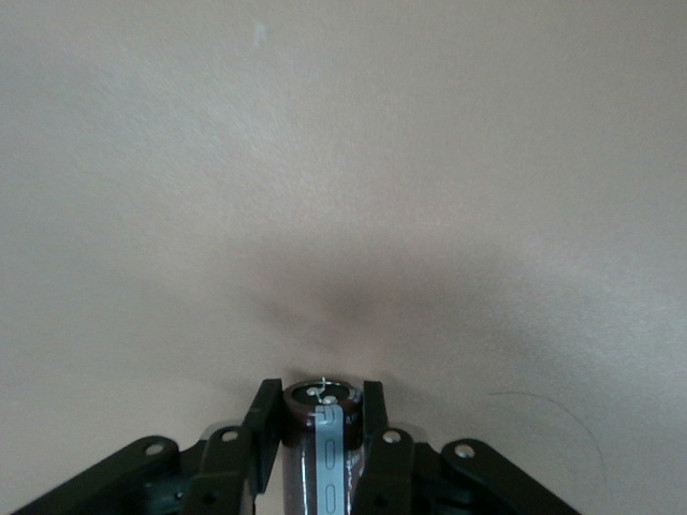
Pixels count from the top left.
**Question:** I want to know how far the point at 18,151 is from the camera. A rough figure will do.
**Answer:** ~0.17 m

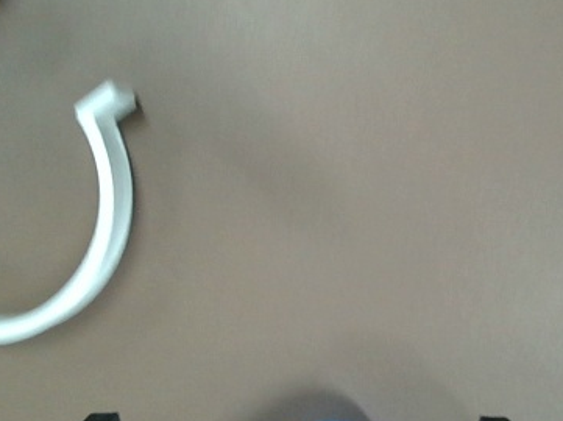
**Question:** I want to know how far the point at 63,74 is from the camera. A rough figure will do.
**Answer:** ~0.36 m

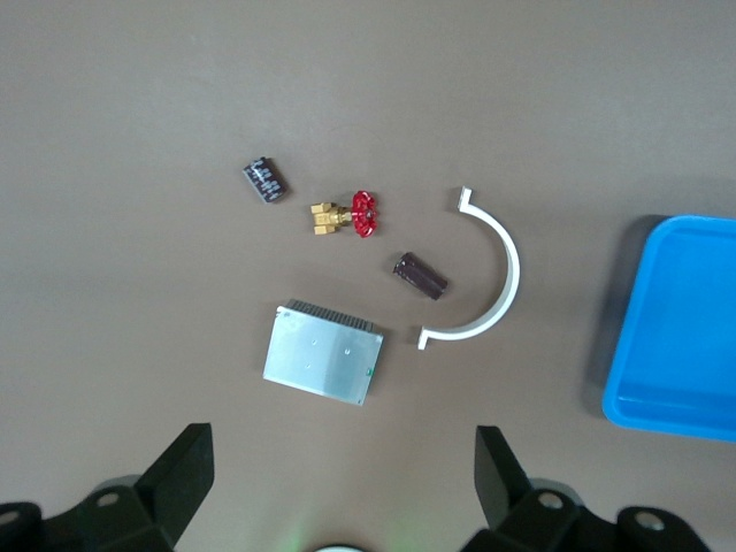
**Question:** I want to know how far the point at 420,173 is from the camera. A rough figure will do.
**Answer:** ~0.51 m

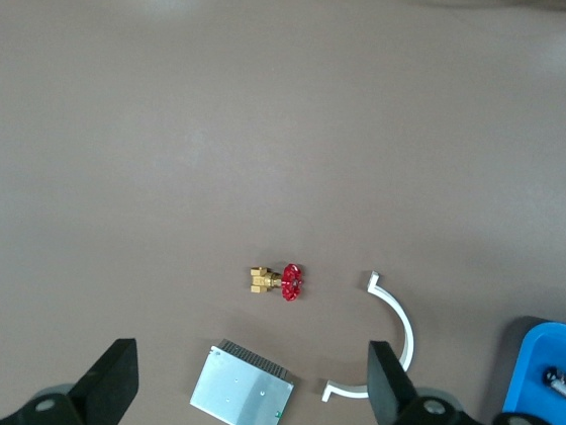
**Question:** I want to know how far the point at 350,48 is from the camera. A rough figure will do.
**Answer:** ~0.56 m

